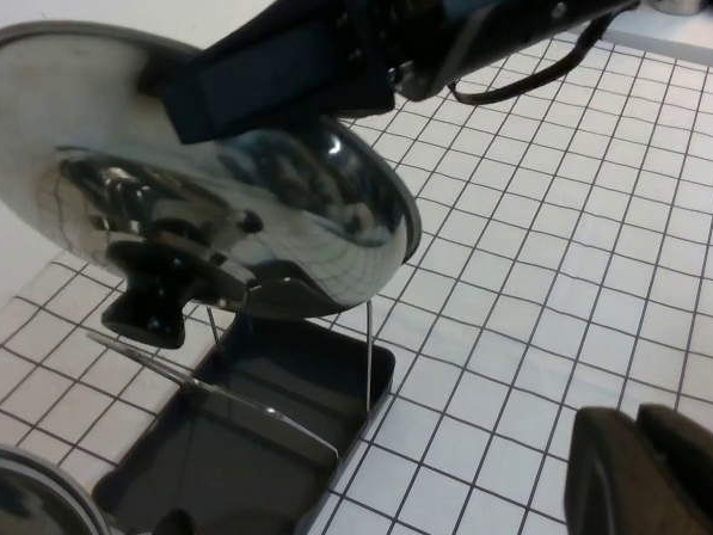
I'm trying to tell which is farther from the camera, the surface at <436, 283> or the surface at <8, 5>. -> Between the surface at <436, 283> and the surface at <8, 5>, the one lying at greater depth is the surface at <436, 283>.
depth from camera for the dark tray located at <252, 435> -> The dark tray located at <252, 435> is at a depth of 58.2 cm.
Which has more distance from the camera: the surface at <344, 13> or the surface at <373, 406>? -> Of the surface at <373, 406> and the surface at <344, 13>, the one with the larger depth is the surface at <373, 406>.
What depth would a depth sensor at the camera report for the surface at <45, 364>? -> Looking through the camera, the surface at <45, 364> is about 64.6 cm away.
Determine the distance from the surface at <436, 283> to the dark tray located at <252, 435>. -> The dark tray located at <252, 435> lies at a distance from the surface at <436, 283> of about 23.9 cm.
